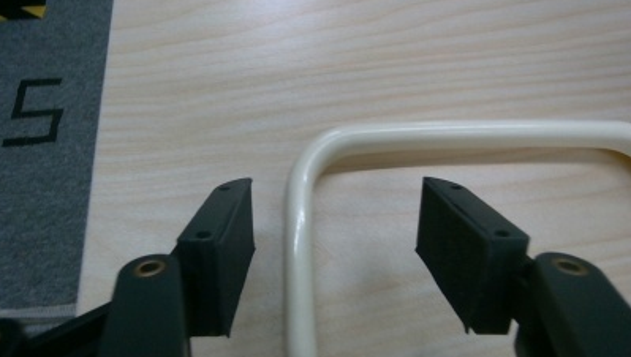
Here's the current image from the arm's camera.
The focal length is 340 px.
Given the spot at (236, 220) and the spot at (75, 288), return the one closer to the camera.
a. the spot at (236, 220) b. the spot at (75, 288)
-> a.
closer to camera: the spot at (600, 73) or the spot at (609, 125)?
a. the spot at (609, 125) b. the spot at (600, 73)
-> a.
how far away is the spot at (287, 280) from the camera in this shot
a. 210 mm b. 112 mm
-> b.
